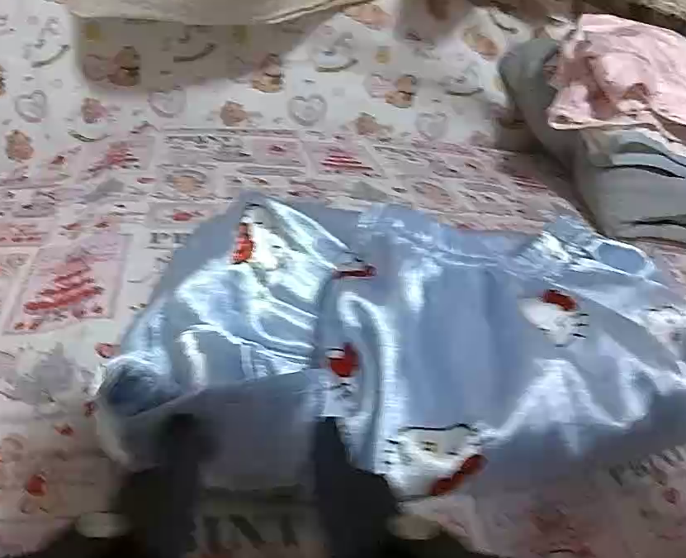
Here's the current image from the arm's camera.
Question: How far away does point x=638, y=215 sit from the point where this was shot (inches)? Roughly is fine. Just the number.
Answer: 14

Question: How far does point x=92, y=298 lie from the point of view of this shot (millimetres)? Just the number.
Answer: 206

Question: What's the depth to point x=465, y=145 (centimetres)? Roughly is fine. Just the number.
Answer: 50

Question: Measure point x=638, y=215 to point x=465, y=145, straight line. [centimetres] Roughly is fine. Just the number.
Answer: 20

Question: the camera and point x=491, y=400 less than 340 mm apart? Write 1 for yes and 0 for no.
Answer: 1

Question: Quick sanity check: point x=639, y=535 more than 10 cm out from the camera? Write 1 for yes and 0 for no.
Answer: 1

